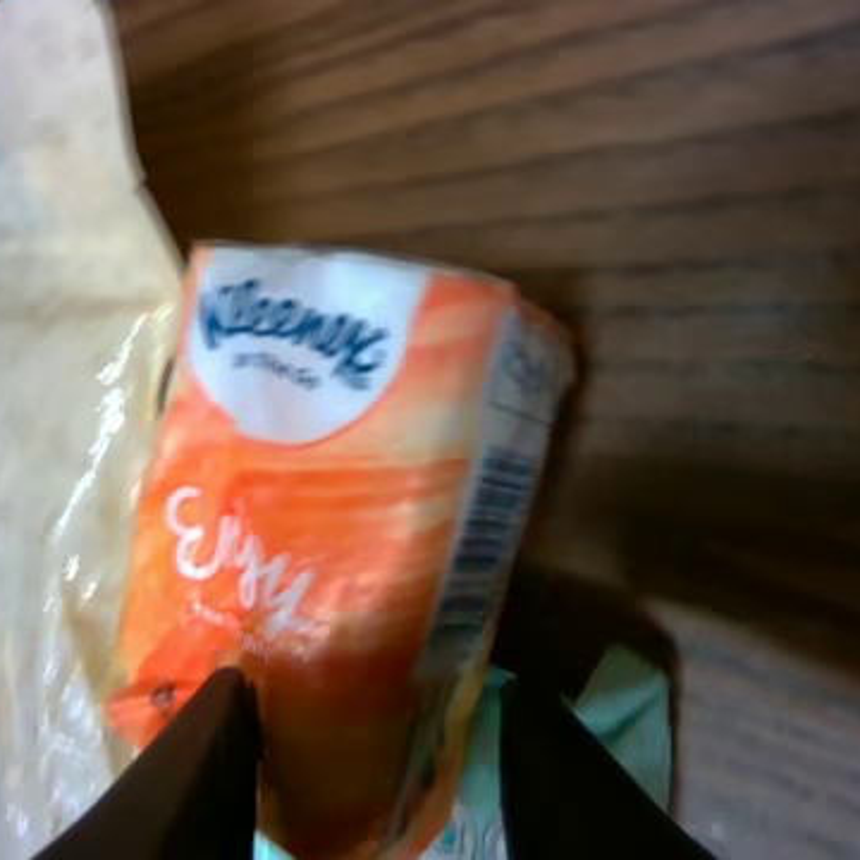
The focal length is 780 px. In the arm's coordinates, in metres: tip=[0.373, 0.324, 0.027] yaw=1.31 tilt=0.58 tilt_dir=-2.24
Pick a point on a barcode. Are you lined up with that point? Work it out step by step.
Barcode: pixel (510, 469)
Spot straight below the gripper: (397, 711)
Offset right in the image ≈ 0.009 m
Offset up in the image ≈ 0.030 m
Image right, in the arm's axes = (cos(yaw), sin(yaw)) = (cos(1.31), sin(1.31)) = (0.258, 0.966)
Image up, in the arm's axes = (-sin(yaw), cos(yaw)) = (-0.966, 0.258)
Move = offset right × image right + offset up × image up = 0.009 × (0.258, 0.966) + 0.030 × (-0.966, 0.258) = (-0.027, 0.016) m
Goal = tip + move = (0.373, 0.324) + (-0.027, 0.016) = (0.346, 0.340) m
Length of the move = √((-0.027)² + 0.016²) = 0.031 m
Lined up (within 0.02 m)? 0.031 ≥ 0.02, so no
